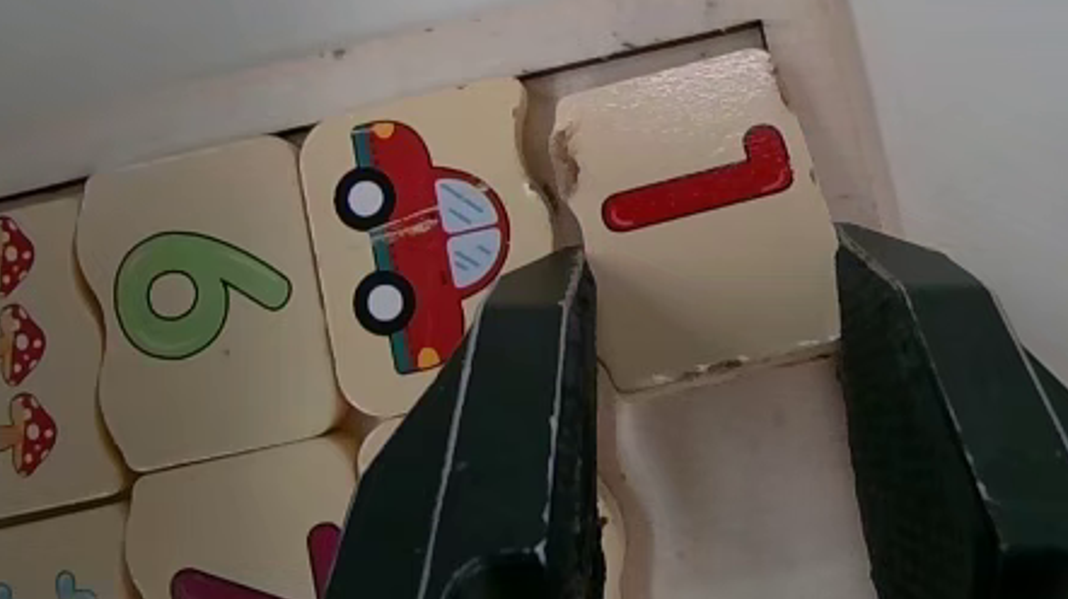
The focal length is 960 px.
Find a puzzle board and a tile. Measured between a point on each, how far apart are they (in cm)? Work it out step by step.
Puzzle board: at (682, 452), depth ≈ 10.7 cm
Tile: at (194, 247), depth ≈ 11.2 cm
Difference across the image ≈ 6.2 cm
Depth difference = 11.2 - 10.7 = 0.5 cm
Straight-line distance = √(difference across the image² + depth difference²) = √(6.2² + 0.5²) = 6.2 cm
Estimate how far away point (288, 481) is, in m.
0.11
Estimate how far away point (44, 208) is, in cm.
11.5
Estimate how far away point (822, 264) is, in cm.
10.0
